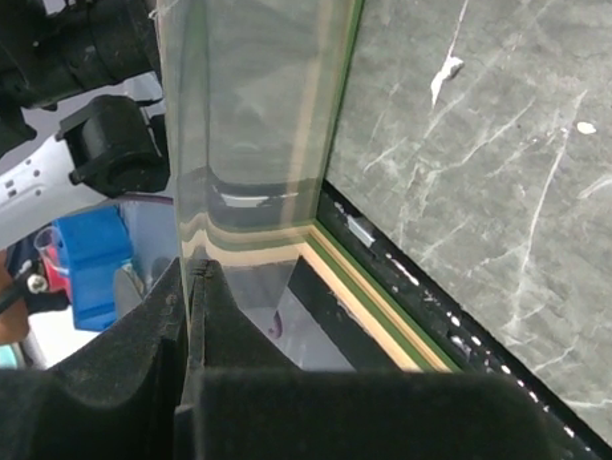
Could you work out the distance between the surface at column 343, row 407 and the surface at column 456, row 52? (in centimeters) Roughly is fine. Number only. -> 32
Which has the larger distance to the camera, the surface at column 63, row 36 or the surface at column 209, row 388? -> surface at column 63, row 36
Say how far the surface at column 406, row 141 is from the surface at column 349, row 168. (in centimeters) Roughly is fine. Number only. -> 6
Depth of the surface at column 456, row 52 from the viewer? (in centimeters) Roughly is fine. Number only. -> 32
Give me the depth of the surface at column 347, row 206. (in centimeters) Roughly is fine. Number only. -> 44
